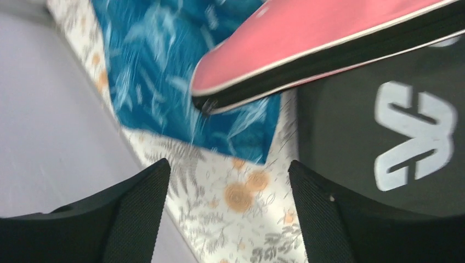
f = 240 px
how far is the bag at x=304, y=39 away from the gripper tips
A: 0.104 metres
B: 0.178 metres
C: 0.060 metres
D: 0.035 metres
A: 0.104 metres
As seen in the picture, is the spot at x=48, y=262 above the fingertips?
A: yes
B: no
B: no
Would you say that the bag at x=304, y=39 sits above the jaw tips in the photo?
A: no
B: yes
B: yes
